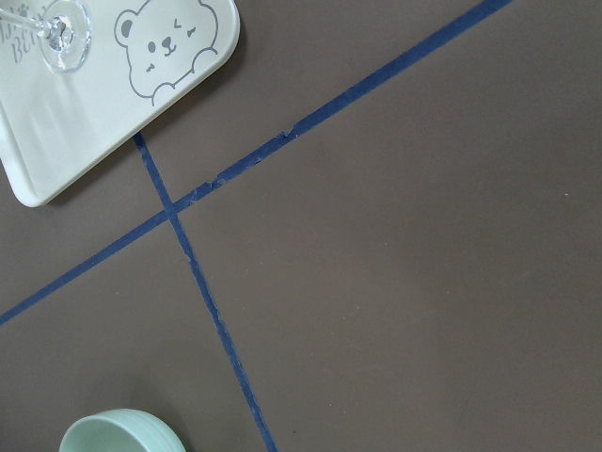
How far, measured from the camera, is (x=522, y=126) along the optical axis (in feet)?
0.878

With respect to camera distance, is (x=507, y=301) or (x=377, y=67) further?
(x=377, y=67)

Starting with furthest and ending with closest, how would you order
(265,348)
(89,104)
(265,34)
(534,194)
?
(89,104) → (265,348) → (265,34) → (534,194)

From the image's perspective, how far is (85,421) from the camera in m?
0.375

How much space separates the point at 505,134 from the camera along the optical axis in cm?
27.2

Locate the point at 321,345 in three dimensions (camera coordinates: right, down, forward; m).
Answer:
(0.015, 0.093, 0.337)

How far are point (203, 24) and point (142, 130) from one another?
108 mm

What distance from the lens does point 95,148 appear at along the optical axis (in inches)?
16.34

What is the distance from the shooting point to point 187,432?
15.82 inches

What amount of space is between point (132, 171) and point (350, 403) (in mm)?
277

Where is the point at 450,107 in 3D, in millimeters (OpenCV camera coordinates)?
(96, -76, 284)

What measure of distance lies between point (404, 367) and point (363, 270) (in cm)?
7.5

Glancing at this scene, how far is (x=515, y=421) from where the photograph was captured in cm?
28.4

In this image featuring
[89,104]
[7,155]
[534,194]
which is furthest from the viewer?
[7,155]

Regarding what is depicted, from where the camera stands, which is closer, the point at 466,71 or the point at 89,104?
the point at 466,71

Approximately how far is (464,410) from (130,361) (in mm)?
307

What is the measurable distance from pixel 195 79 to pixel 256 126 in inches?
2.53

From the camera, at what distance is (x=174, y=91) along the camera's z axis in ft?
1.205

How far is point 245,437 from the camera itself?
375mm

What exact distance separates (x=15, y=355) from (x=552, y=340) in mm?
546

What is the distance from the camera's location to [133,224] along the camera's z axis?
1.337 feet

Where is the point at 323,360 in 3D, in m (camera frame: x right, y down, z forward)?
(0.016, 0.105, 0.338)

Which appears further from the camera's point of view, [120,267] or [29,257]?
[29,257]
